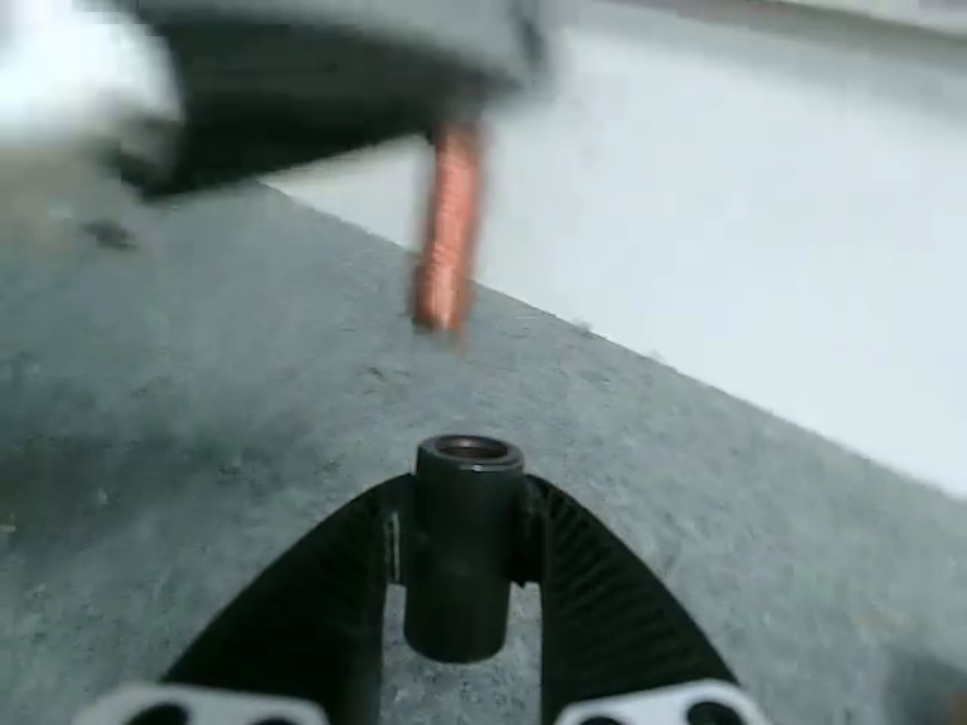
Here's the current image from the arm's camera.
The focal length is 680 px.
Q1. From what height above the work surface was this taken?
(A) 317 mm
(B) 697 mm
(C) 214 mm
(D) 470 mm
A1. (C) 214 mm

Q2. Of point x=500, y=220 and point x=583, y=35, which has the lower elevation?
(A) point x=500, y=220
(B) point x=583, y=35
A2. (A) point x=500, y=220

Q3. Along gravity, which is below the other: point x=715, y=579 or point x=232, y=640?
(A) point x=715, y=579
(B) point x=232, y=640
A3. (A) point x=715, y=579

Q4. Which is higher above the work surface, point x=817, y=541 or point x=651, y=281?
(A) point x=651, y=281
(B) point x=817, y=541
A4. (A) point x=651, y=281

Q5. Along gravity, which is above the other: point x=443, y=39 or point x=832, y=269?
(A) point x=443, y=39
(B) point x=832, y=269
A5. (A) point x=443, y=39

